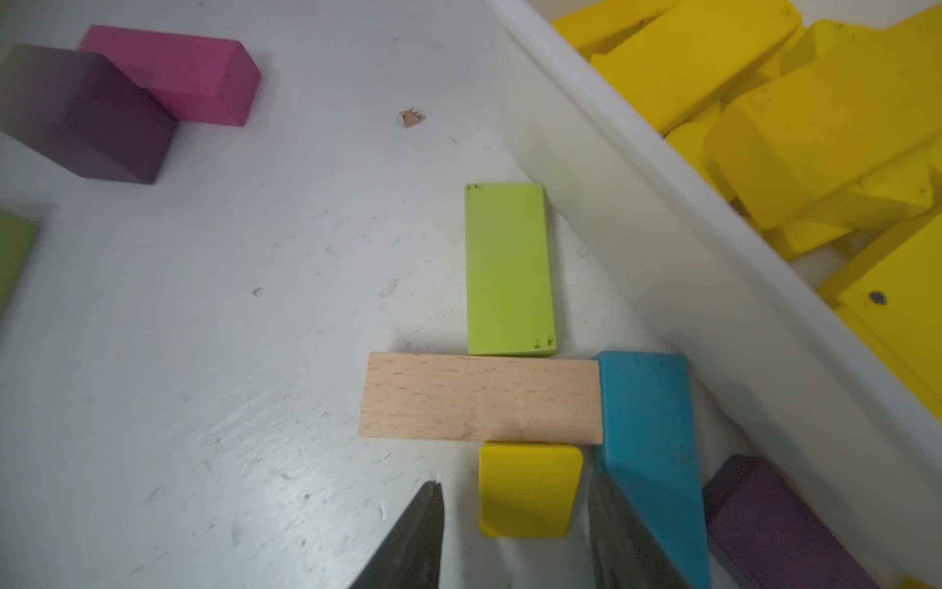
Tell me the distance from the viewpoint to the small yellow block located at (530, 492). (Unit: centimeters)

It's about 9.2 cm away.

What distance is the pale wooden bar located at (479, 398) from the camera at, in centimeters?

The camera is 9.9 cm from the pale wooden bar located at (479, 398).

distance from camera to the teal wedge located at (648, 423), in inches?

Estimated at 3.8 in.

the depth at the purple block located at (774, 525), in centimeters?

Roughly 9.1 cm.

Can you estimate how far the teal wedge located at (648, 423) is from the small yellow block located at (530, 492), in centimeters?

Roughly 3.9 cm in a straight line.

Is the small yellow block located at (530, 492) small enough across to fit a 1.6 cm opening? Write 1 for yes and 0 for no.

0

